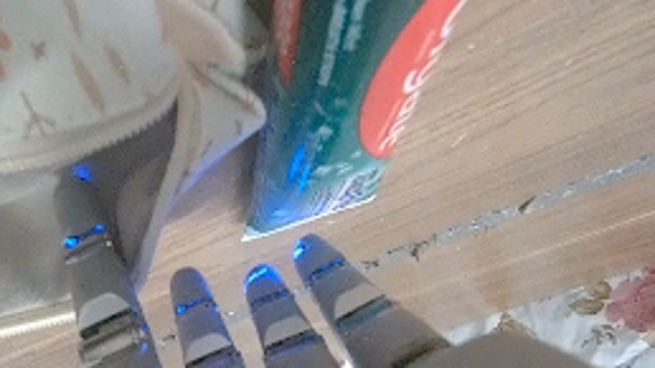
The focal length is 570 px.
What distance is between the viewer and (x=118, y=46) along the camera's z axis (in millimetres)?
100

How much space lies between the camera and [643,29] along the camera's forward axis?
213mm

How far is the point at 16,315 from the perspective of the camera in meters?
0.140

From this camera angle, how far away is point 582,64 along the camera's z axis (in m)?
0.221

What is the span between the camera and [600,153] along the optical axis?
293 millimetres

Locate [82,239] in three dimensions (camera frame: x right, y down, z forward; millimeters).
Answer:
(-59, 12, 127)

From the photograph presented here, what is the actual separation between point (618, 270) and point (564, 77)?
34.4 cm

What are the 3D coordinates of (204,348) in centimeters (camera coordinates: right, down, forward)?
(-2.7, 3.3, 11.9)

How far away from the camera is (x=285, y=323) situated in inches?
4.98

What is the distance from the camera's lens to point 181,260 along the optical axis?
0.260 meters

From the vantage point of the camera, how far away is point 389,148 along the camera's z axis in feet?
0.576

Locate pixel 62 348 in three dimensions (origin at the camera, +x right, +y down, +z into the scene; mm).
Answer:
(-165, 93, 320)

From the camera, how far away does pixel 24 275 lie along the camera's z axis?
14.5 centimetres

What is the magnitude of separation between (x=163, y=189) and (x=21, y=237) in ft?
0.153
